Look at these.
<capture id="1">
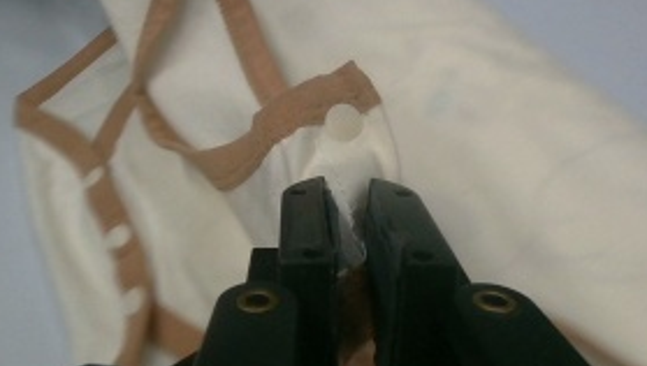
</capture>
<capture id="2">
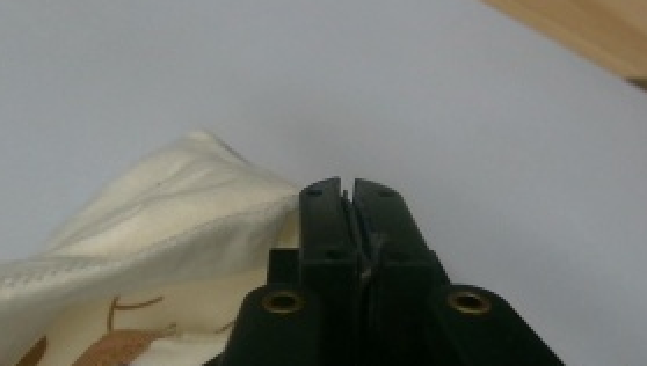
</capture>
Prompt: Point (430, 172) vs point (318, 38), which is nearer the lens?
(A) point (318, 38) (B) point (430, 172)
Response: B

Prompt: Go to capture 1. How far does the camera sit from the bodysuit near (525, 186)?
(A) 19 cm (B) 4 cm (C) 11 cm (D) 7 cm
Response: A

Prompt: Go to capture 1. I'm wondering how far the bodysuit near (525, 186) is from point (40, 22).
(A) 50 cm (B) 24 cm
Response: B

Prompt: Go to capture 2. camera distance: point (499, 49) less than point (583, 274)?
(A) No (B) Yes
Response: A

